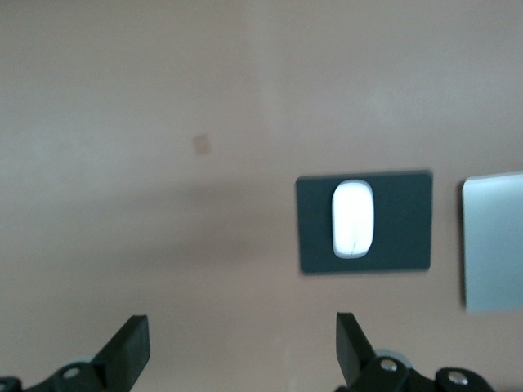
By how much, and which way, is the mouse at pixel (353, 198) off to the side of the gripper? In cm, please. right 14.7 cm
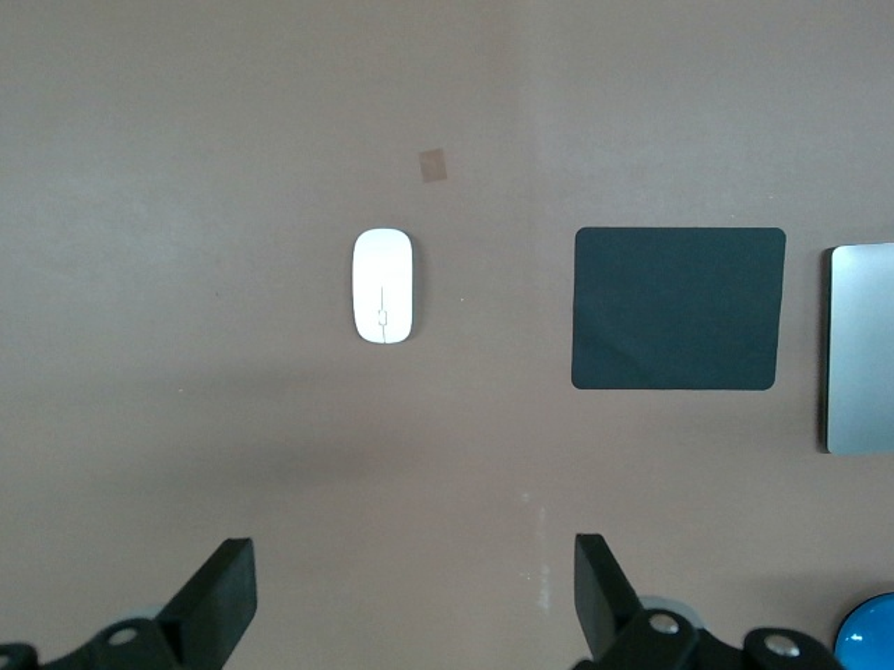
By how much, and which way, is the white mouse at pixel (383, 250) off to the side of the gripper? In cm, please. left 5.6 cm
